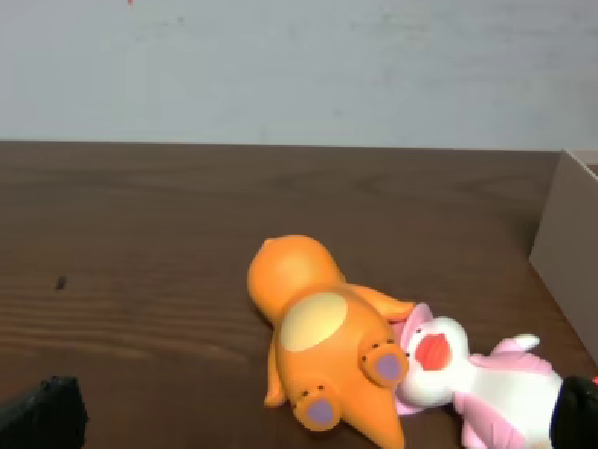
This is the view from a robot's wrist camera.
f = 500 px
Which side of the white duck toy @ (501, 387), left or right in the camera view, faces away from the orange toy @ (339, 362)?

right

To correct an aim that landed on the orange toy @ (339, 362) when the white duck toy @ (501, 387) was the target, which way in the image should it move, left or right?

right

